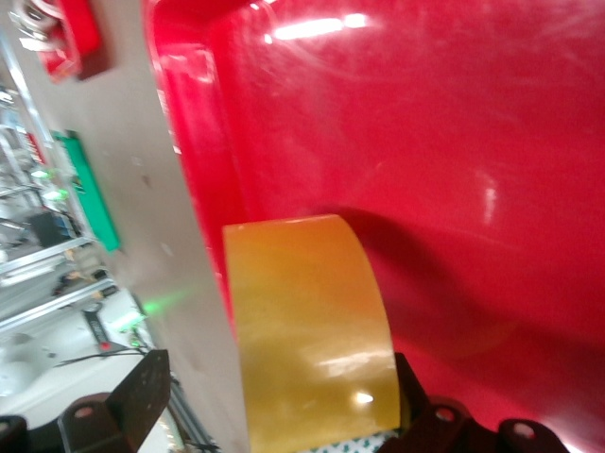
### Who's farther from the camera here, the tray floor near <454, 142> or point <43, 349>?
Point <43, 349>.

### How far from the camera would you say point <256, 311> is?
Roughly 11.9 centimetres.

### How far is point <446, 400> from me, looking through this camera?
Roughly 11.2 centimetres.

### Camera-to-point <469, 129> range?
Roughly 11.4 centimetres.

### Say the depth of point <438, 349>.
Roughly 16.2 centimetres.

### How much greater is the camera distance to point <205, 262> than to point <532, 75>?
Roughly 30.6 centimetres.

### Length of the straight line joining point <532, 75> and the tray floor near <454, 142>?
Roughly 2.9 centimetres.

